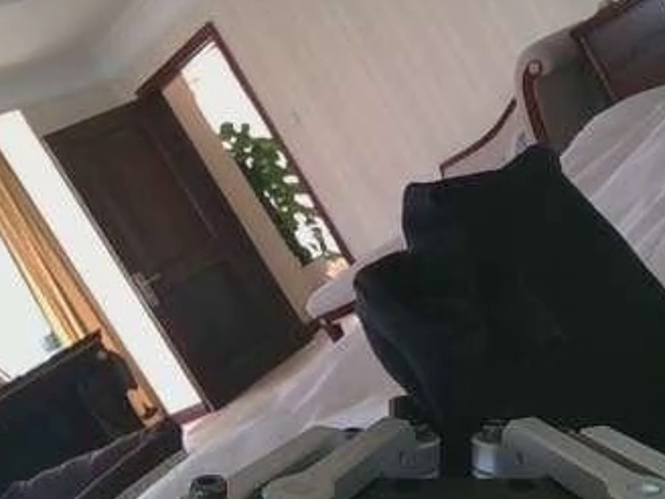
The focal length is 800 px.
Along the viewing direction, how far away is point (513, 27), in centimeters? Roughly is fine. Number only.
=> 374
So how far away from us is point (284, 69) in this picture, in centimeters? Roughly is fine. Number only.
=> 465
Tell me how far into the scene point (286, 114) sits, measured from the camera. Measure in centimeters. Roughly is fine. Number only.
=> 478
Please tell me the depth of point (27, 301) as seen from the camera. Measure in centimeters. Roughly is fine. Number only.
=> 535
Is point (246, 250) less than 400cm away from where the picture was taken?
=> No
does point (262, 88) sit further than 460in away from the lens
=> No
